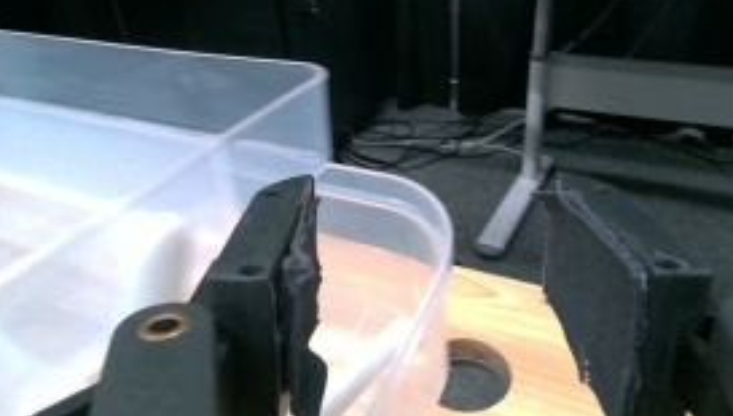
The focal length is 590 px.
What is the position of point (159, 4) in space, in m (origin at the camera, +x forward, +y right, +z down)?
(1.473, -0.524, -0.519)

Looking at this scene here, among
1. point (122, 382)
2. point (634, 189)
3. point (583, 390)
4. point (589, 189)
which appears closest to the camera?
point (122, 382)

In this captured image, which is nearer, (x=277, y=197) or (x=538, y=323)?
(x=277, y=197)

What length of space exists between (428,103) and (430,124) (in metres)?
0.181

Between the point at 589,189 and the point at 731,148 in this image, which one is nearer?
the point at 589,189

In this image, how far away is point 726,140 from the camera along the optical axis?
5.864 ft

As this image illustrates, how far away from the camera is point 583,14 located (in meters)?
1.639

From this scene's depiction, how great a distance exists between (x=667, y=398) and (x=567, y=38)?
1.783 m

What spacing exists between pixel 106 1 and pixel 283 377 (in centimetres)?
150.2

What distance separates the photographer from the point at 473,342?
0.334m

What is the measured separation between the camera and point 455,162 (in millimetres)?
1837

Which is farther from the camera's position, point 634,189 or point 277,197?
point 634,189

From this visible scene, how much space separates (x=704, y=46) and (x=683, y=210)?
0.513m

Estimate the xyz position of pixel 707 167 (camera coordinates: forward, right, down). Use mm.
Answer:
(1705, 1023, -121)

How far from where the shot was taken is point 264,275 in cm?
7.4

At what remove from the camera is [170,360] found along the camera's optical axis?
0.209 ft

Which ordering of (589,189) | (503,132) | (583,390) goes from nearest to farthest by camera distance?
1. (589,189)
2. (583,390)
3. (503,132)

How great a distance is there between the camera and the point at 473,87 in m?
2.073

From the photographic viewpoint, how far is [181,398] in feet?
0.193

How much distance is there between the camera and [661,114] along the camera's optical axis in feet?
4.786

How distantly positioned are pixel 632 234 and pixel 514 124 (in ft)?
6.419

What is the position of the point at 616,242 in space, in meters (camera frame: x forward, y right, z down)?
(0.078, 0.034, 0.005)

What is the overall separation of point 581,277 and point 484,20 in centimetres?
198.1
